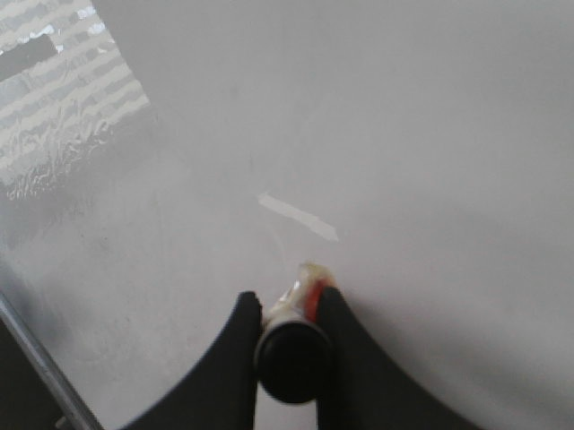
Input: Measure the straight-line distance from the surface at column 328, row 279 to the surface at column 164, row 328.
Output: 115 mm
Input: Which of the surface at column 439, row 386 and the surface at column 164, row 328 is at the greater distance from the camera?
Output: The surface at column 164, row 328
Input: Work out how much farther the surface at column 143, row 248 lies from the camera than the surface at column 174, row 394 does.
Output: 206 mm
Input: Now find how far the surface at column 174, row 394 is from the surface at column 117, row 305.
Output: 244 mm
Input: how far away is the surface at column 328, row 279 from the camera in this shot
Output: 201 mm
